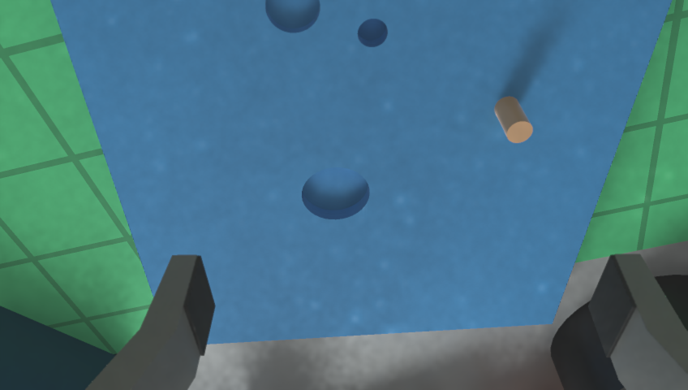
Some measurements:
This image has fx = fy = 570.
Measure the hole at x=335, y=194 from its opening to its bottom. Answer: 0.6 centimetres
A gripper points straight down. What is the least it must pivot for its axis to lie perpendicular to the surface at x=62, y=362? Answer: 90 degrees
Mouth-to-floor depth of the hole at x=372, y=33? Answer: 0.5 centimetres
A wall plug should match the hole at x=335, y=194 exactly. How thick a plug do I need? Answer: 2.6 centimetres
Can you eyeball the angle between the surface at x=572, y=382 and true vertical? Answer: 0 degrees
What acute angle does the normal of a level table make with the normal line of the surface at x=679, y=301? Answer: 90 degrees
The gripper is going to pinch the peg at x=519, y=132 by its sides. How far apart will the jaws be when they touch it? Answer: 0.8 centimetres
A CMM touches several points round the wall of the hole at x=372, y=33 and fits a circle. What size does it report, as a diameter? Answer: 0.9 centimetres
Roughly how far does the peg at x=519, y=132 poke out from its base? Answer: 1.5 centimetres
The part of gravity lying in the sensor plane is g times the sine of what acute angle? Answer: 41 degrees
